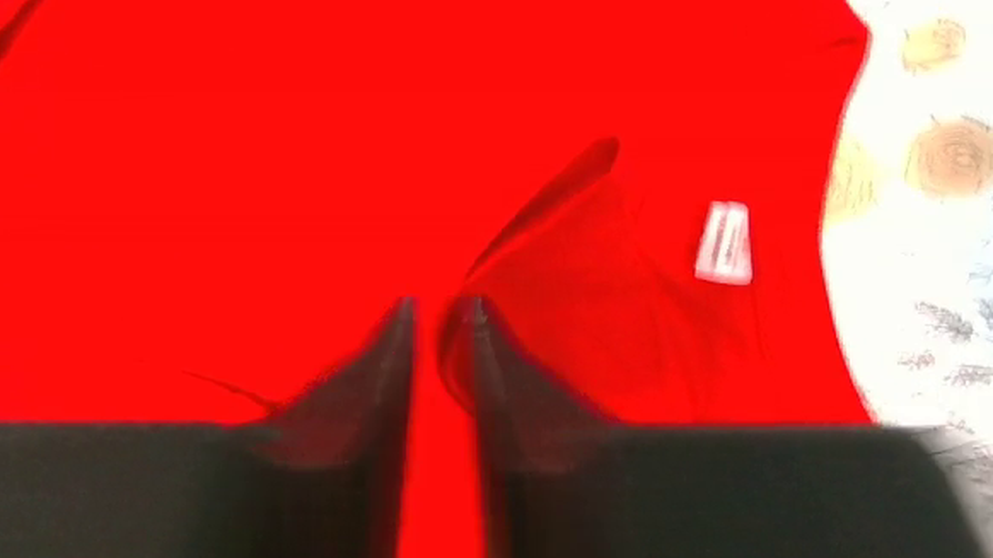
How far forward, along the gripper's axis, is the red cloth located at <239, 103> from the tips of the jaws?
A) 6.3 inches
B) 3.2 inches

A) 6.3 inches

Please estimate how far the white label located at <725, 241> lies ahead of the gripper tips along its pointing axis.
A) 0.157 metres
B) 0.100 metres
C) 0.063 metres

C) 0.063 metres

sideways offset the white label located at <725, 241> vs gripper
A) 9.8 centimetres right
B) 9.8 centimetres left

A) 9.8 centimetres right

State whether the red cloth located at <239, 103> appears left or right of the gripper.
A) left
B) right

A) left

